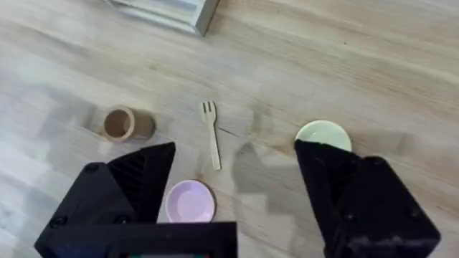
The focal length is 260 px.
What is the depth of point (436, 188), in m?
0.356
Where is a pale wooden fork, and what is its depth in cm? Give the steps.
Location: (208, 104)
Opposite edges: (206, 101), (218, 169)
Size in pixels = √((218 - 206)² + (169 - 101)²) = 69 px
Real size ≈ 11.3 cm
Distance from the camera = focal length × real size / size in pixels = 260 × 11.3 / 69 = 42.6 cm
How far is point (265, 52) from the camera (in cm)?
42.4
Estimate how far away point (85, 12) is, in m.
0.506
